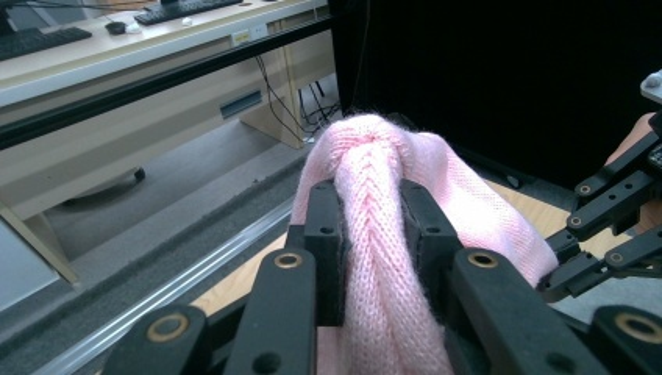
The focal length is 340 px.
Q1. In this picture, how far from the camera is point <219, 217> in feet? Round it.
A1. 5 feet.

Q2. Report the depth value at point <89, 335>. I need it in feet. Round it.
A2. 4 feet.

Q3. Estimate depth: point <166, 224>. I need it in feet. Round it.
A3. 5 feet.

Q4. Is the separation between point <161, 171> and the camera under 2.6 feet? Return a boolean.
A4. False

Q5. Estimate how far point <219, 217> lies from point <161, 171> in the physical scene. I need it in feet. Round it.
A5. 2 feet.

